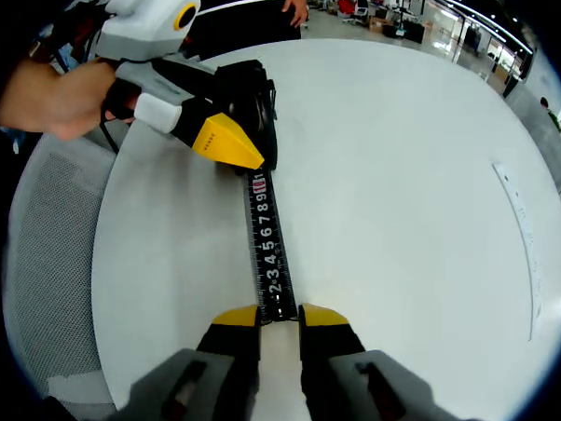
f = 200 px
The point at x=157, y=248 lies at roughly 15.8 centimetres from the camera.
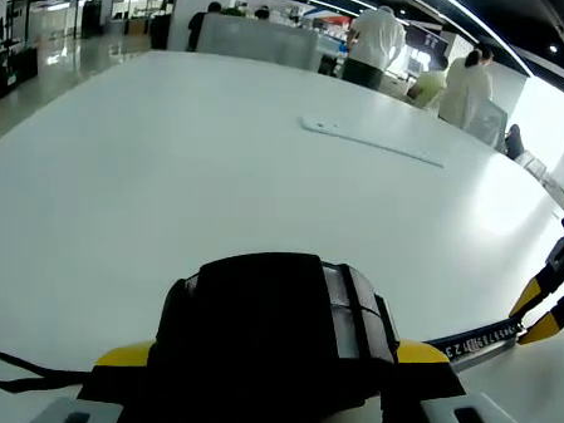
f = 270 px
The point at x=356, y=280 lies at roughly 8.2 centimetres from the camera.
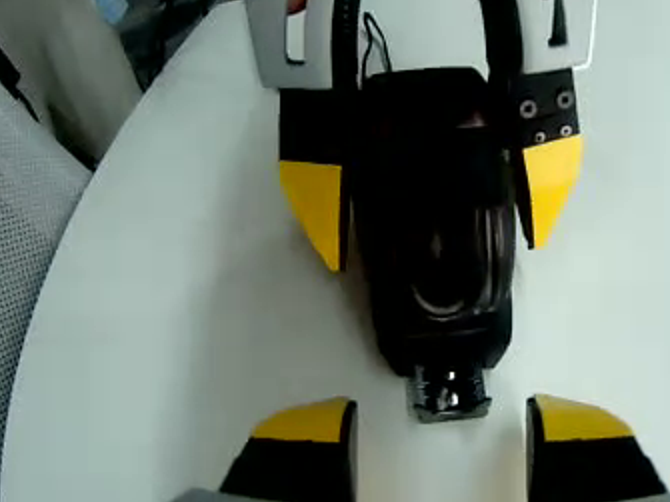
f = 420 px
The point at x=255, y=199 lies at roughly 22.1 centimetres from the camera.
